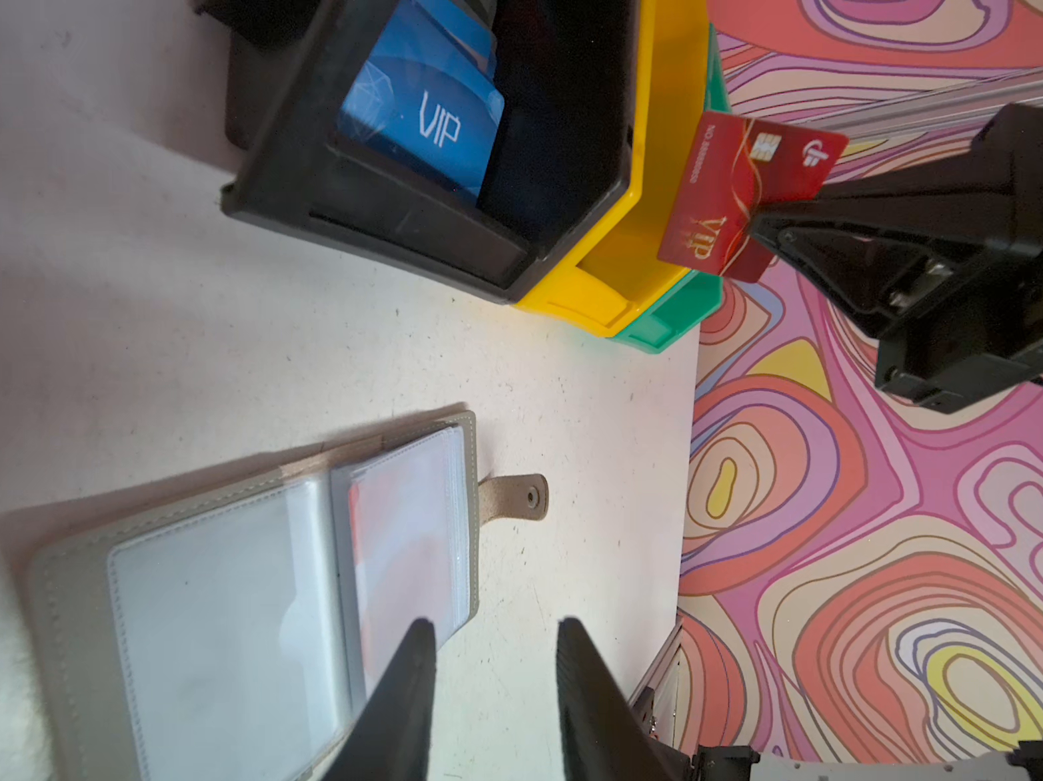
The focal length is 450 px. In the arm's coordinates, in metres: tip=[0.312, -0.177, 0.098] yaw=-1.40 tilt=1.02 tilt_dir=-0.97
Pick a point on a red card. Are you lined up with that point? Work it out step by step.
Red card: pixel (746, 200)
Where the gripper would land, going straight down: (277, 555)
Gap right in the image: about 0.162 m
Gap up in the image: about 0.120 m
Image right, in the arm's axes = (cos(yaw), sin(yaw)) = (cos(-1.40), sin(-1.40)) = (0.170, -0.985)
Image up, in the arm's axes = (-sin(yaw), cos(yaw)) = (0.985, 0.170)
Move = gap right * image right + gap up * image up = 0.162 * (0.170, -0.985) + 0.120 * (0.985, 0.170) = (0.146, -0.139) m
Target = tip + move = (0.312, -0.177) + (0.146, -0.139) = (0.458, -0.316) m
Distance to move = sqrt(0.146^2 + (-0.139)^2) = 0.202 m
Lined up (within 0.02 m)? 0.202 >= 0.02, so no
